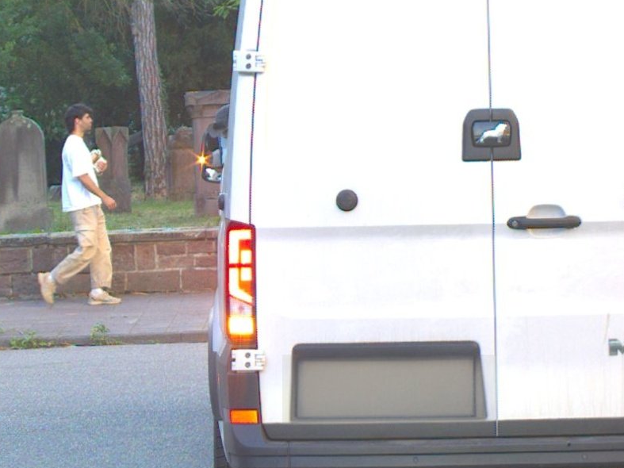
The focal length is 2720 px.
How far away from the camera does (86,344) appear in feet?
73.6

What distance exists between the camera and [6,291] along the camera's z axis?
25.9m

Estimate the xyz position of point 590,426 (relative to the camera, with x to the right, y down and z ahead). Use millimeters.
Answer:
(962, 661, 9431)

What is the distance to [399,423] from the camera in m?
9.40

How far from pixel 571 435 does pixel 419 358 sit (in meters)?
0.60

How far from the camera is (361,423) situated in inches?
371

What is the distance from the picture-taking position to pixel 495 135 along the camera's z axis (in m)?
9.36

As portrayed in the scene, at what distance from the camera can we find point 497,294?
9425 millimetres

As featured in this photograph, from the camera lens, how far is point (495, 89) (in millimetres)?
9367

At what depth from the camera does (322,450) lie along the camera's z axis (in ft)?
31.0

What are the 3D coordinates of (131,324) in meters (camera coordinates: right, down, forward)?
(-1.55, 0.77, 23.24)

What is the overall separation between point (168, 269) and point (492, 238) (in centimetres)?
1662

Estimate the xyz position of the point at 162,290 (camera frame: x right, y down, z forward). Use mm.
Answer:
(-1413, 536, 25800)

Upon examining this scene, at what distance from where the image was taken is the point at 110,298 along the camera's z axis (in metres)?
25.5

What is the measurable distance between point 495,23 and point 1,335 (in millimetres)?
13890
